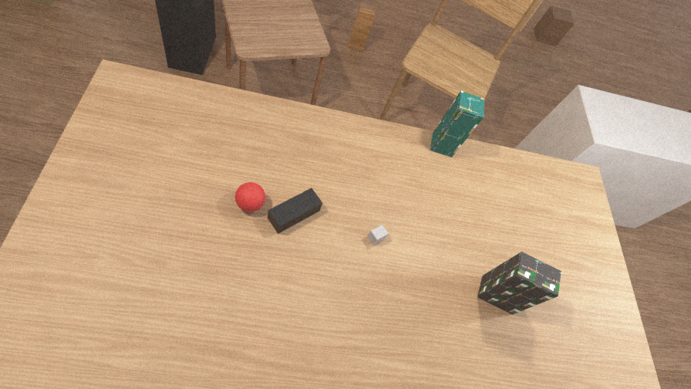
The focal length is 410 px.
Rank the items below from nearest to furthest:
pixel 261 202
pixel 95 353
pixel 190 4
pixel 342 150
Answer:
1. pixel 95 353
2. pixel 261 202
3. pixel 342 150
4. pixel 190 4

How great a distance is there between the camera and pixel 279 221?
0.934m

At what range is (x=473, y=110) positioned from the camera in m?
1.046

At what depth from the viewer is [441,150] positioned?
118.2 centimetres

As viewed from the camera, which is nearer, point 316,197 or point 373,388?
point 373,388

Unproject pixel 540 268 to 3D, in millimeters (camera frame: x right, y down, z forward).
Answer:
(417, 158, 879)

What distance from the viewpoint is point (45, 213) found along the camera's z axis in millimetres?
869

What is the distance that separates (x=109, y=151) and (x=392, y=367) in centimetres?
81.5

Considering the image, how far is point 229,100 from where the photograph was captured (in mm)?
1118

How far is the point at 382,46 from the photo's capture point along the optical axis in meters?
2.707

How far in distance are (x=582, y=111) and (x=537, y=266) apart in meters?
1.348

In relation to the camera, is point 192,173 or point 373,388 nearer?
point 373,388

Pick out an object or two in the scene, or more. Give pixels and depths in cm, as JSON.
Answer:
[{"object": "block", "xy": [294, 210], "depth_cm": 95.5}, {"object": "box", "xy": [457, 123], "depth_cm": 108.1}]

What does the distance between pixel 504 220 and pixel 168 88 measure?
979 millimetres

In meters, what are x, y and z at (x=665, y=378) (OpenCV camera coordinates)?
(1.562, 0.899, 2.004)

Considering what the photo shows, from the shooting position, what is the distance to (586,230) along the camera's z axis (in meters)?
1.183

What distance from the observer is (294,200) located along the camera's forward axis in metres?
0.968

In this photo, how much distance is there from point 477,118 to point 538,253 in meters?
0.402
